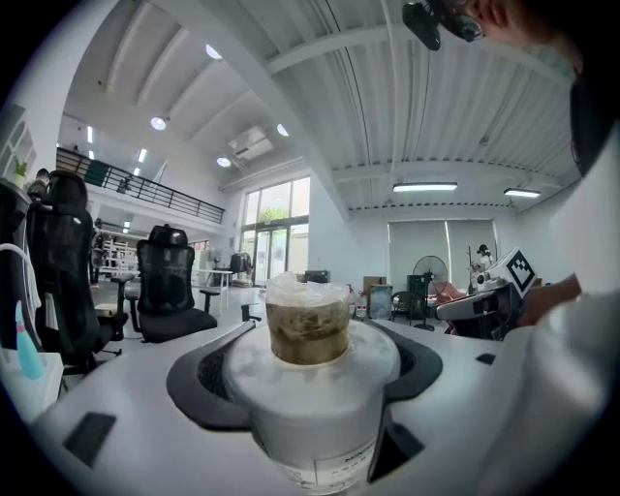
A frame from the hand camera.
What is the depth value of the point at <418, 266>? A rough figure will do. Reply in plain English.
Somewhere near 2.2 meters.
Judging from the image, how far is the point at <408, 317> from the point at <196, 224>? A rough figure will do. Reply in plain English.
~7.8 meters
Could you estimate how far the point at <196, 224> is from the camera? A rough figure will do. Reply in plain English.
The point at <196, 224> sits about 5.2 meters away.
How far away does the point at <337, 227> sit from the point where this was shot? A rough figure will do. Reply in plain English.
4.3 meters from the camera.
what is distance between the point at <418, 266> and the point at <384, 306>
A rough figure will do. Reply in plain English.
Roughly 1.3 meters.
Is the distance from the camera to the point at <408, 317> smaller than the distance from the camera to the point at <314, 196>?
yes
What distance is the point at <384, 306> from the camera at? A rough figure will do. Reply in plain English.
It's roughly 3.0 meters from the lens.
Can you estimate how far the point at <314, 196> is from the point at <337, 227>? A rough figure will do. Reply in plain English.
Somewhere around 1.4 meters.
